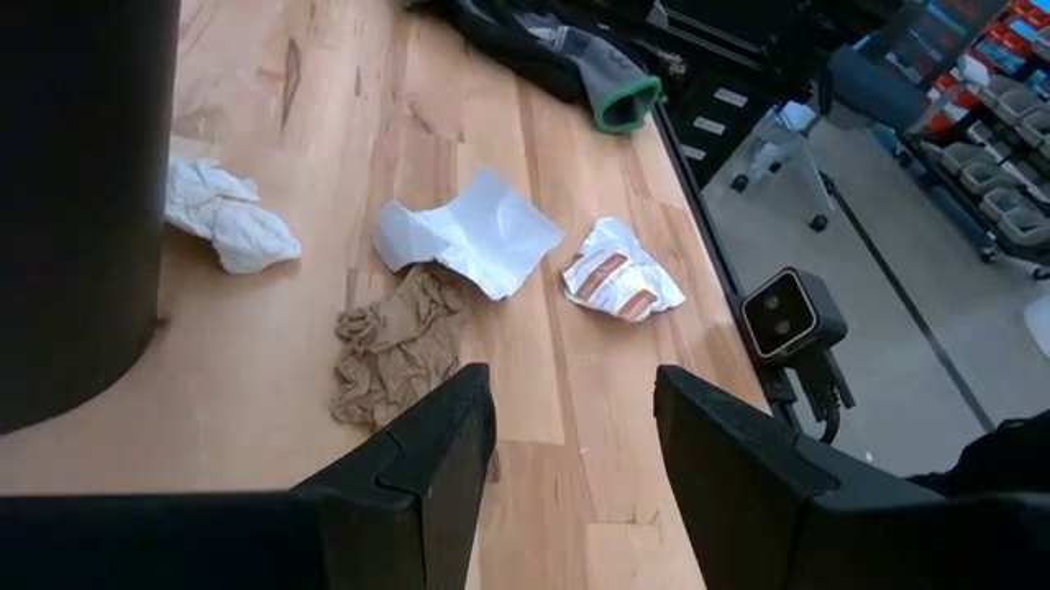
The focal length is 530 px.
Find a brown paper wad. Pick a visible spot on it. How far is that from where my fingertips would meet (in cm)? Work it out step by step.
Where the fingertips would meet: pixel (578, 392), depth: about 11.0 cm
Brown paper wad: pixel (386, 343), depth: about 23.5 cm
Ahead = object depth - fingertip depth = 23.5 - 11.0 = 12.5 cm
Right of the fingertips: about -7.3 cm
Down from the fingertips: about 0.0 cm
Distance = sqrt(ahead^2 + right^2 + down^2) = sqrt(12.5^2 + (-7.3)^2 + 0.0^2) = 14.5 cm
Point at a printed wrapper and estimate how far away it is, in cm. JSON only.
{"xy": [620, 274], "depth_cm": 31.1}
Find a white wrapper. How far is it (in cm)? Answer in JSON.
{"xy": [468, 230], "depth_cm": 29.3}
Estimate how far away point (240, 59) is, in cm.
32.2
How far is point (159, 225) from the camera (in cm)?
17.3
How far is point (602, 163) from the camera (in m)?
0.412
